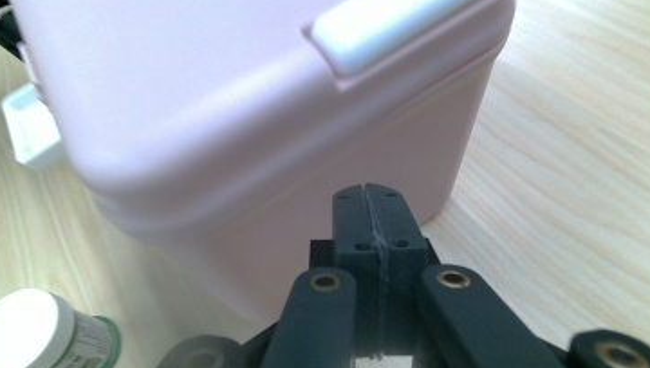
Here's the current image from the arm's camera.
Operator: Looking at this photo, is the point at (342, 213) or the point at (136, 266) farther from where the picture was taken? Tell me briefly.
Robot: Probably the point at (136, 266).
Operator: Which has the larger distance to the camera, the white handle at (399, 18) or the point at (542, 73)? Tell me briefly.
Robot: That would be the point at (542, 73).
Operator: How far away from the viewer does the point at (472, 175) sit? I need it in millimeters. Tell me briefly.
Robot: That's 254mm.
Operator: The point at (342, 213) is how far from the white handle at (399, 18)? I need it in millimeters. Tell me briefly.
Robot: That's roughly 57mm.
